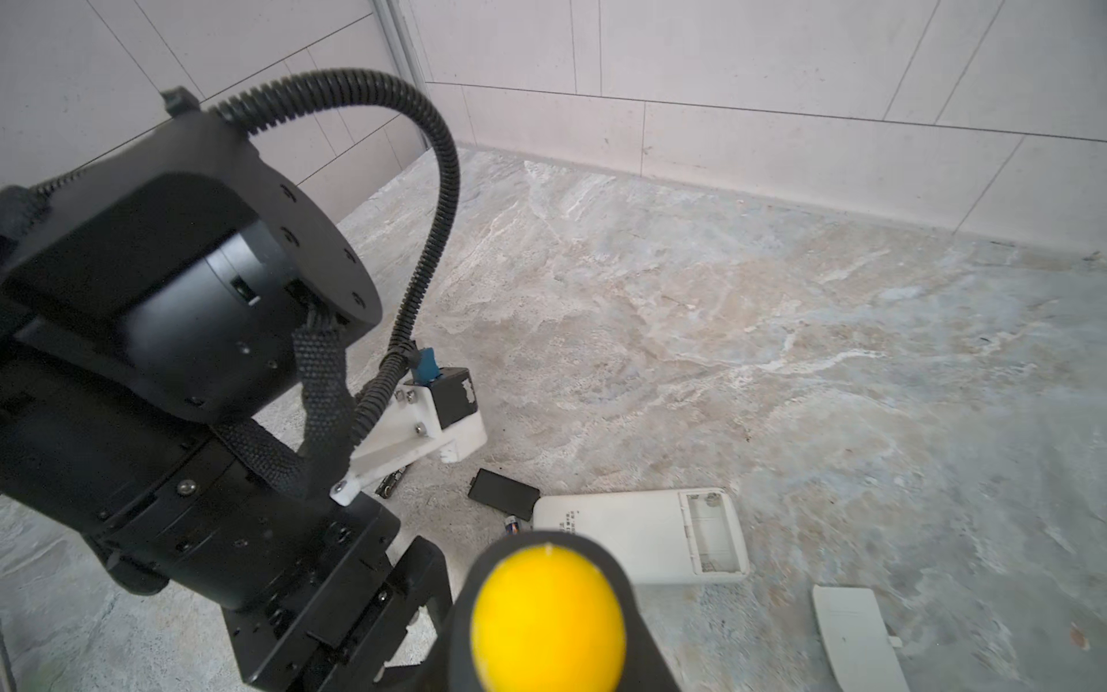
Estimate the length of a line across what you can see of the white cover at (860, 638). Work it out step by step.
Real size ≈ 3.7 cm
Opposite edges: (825, 650), (887, 630)
Size in the image = √((887 − 825)² + (650 − 630)²) = 65 px
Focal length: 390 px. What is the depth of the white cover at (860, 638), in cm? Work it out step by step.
Depth = focal length × real size / size in the image = 390 × 3.7 / 65 = 22.2 cm
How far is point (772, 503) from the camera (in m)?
0.266
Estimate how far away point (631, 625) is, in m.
0.066
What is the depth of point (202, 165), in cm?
8.4
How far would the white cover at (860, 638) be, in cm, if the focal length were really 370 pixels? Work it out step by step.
Depth = focal length × real size / size in the image = 370 × 3.7 / 65 = 21.1 cm
